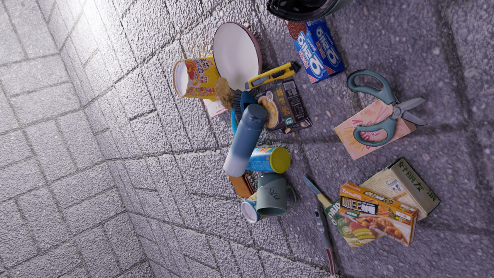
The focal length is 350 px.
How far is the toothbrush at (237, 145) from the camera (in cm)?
113.5
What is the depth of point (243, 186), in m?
1.16
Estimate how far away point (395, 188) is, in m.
0.73
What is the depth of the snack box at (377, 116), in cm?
72.2
